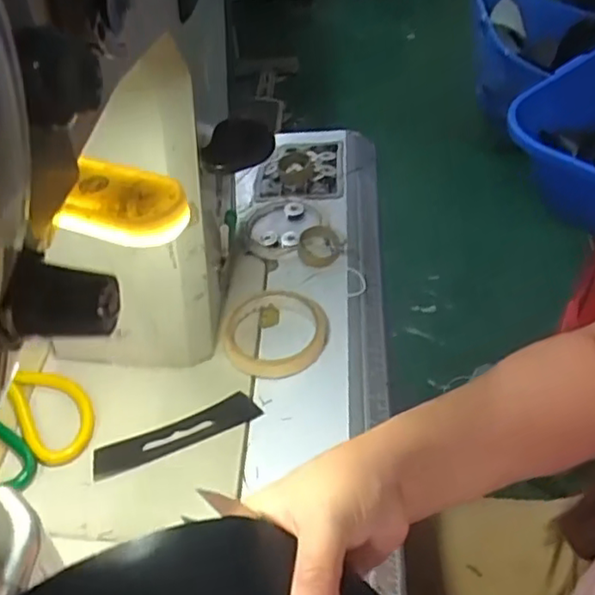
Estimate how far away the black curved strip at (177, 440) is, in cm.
48.4
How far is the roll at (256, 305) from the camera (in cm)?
54.6
